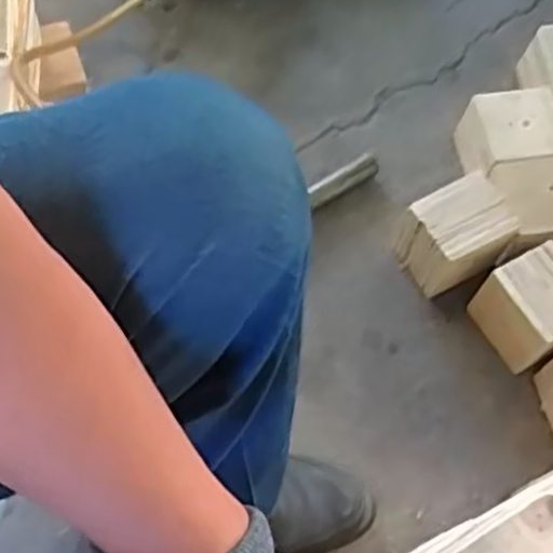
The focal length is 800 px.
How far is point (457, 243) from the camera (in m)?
0.806
